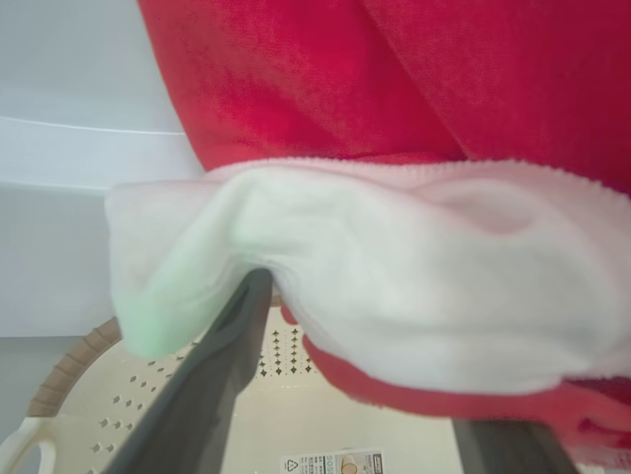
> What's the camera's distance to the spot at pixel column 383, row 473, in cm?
Approx. 28.8 cm.
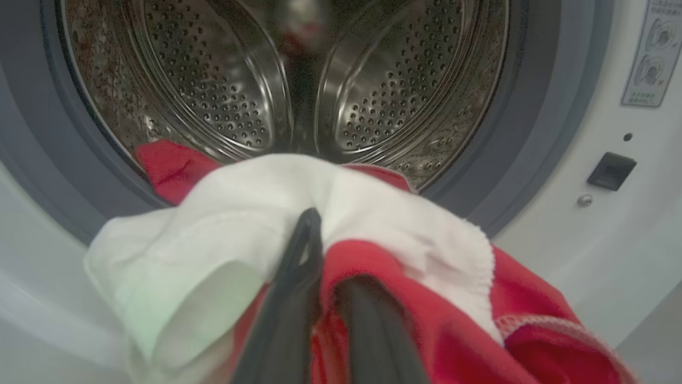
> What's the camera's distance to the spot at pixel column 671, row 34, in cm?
Approx. 16.7 cm.
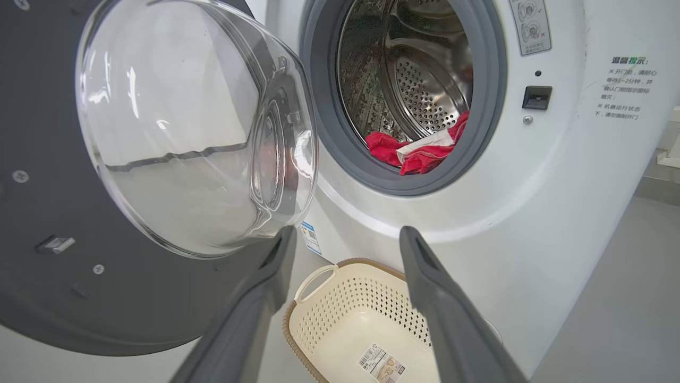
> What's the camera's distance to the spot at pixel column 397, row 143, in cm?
Approx. 49.5 cm.
